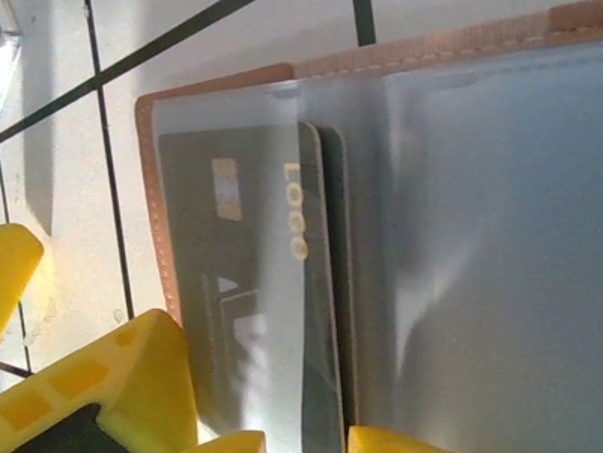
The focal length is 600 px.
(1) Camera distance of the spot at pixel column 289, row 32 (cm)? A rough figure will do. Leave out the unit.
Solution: 11
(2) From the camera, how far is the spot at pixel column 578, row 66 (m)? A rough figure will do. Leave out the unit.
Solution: 0.07
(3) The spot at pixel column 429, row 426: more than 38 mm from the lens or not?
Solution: Yes.
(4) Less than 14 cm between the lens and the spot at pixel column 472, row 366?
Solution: Yes.
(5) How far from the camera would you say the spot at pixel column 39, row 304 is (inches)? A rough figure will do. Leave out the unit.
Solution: 9
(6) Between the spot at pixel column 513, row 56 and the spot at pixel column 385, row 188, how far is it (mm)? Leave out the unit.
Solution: 26
